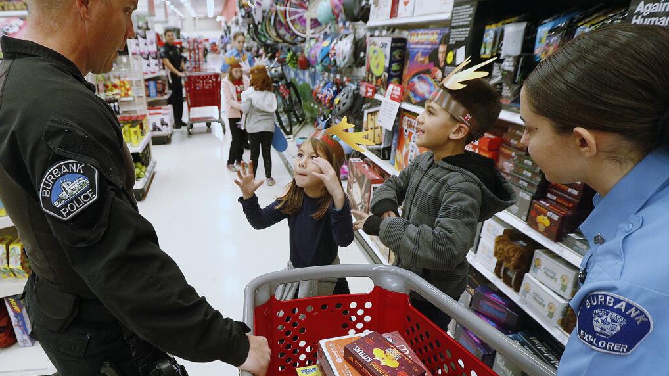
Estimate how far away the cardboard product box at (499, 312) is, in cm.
225.2
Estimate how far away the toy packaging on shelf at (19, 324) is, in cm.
248.6
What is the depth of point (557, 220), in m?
1.776
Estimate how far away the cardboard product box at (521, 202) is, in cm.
193.1
